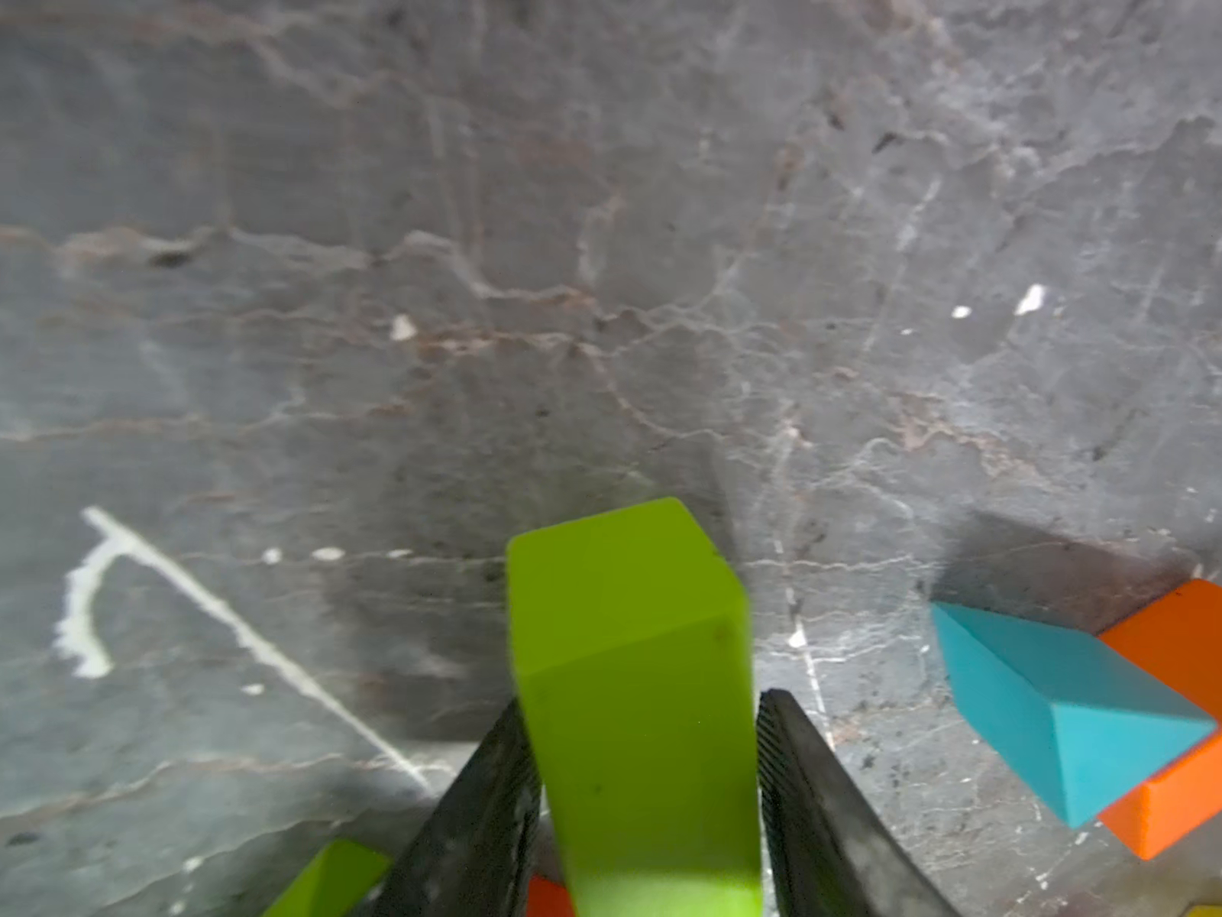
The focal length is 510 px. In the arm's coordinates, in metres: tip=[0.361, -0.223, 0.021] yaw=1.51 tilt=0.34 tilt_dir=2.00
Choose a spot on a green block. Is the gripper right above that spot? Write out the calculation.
Green block: pixel (684, 788)
Going straight down, the gripper lands at: (650, 734)
Offset right in the picture ≈ -0.002 m
Offset up in the picture ≈ 0.012 m (measured in the arm's xy plane; from this camera angle, the point appears below the landing spot)
Picture right, in the arm's axes = (cos(yaw), sin(yaw)) = (cos(1.51), sin(1.51)) = (0.061, 0.998)
Picture up, in the arm's axes = (-sin(yaw), cos(yaw)) = (-0.998, 0.061)
Move = offset right × picture right + offset up × picture up = -0.002 × (0.061, 0.998) + 0.012 × (-0.998, 0.061) = (-0.012, -0.001) m
New position = tip + move = (0.361, -0.223) + (-0.012, -0.001) = (0.349, -0.224) m
Length of the move = √((-0.012)² + (-0.001)²) = 0.012 m
Lined up (within 0.02 m)? 0.012 < 0.02, so yes
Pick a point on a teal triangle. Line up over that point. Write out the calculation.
Teal triangle: pixel (1071, 711)
Going straight down, the gripper lands at: (650, 734)
Offset right in the picture ≈ 0.071 m
Offset up in the picture ≈ 0.006 m
Picture right, in the arm's axes = (cos(yaw), sin(yaw)) = (cos(1.51), sin(1.51)) = (0.061, 0.998)
Picture up, in the arm's axes = (-sin(yaw), cos(yaw)) = (-0.998, 0.061)
Move = offset right × picture right + offset up × picture up = 0.071 × (0.061, 0.998) + 0.006 × (-0.998, 0.061) = (-0.002, 0.071) m
New position = tip + move = (0.361, -0.223) + (-0.002, 0.071) = (0.359, -0.152) m
Length of the move = √((-0.002)² + 0.071²) = 0.071 m
Lined up to begin with (within 0.02 m)? 0.071 ≥ 0.02, so no
